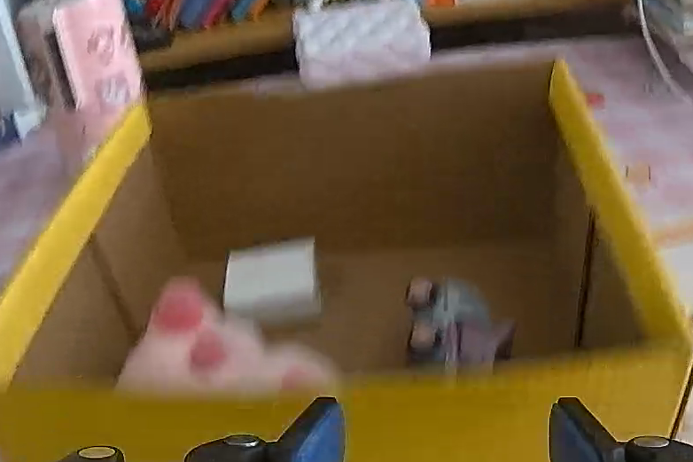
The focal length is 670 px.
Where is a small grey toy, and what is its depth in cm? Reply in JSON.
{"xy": [458, 327], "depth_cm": 29.5}
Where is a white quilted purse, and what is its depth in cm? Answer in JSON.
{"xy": [362, 36], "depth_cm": 58.2}
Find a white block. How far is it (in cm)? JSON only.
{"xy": [274, 278], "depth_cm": 34.8}
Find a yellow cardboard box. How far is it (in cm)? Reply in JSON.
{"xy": [467, 447], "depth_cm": 18.8}
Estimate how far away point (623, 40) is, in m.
0.670
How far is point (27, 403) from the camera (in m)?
0.175
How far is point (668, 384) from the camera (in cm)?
17.9
